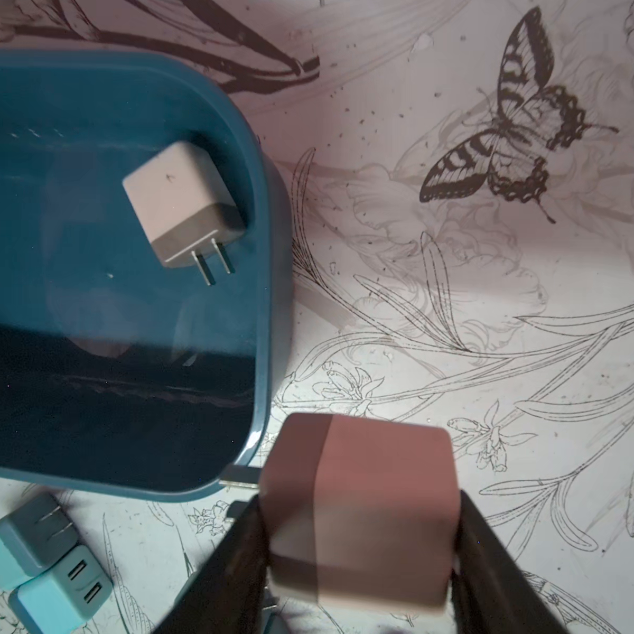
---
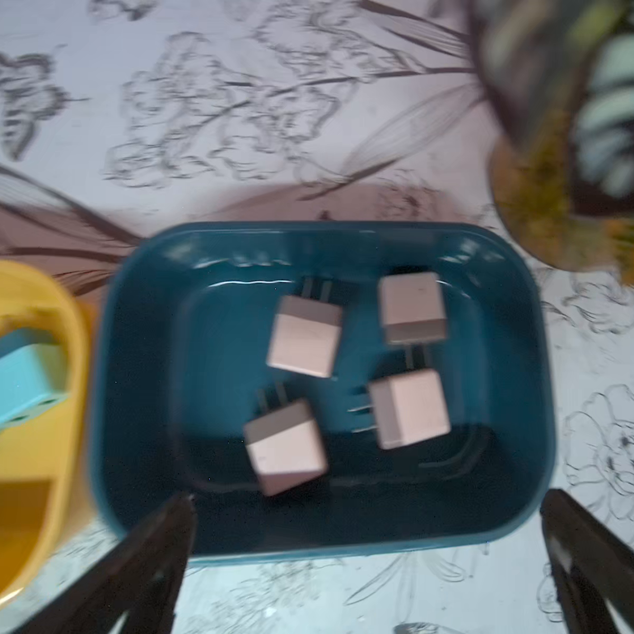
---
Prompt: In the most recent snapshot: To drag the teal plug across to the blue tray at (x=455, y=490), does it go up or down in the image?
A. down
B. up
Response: A.

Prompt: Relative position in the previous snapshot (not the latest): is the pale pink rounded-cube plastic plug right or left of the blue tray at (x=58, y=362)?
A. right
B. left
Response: A.

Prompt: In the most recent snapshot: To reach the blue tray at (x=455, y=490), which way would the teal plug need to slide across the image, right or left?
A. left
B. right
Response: B.

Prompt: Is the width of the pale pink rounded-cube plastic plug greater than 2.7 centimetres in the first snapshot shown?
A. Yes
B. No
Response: A.

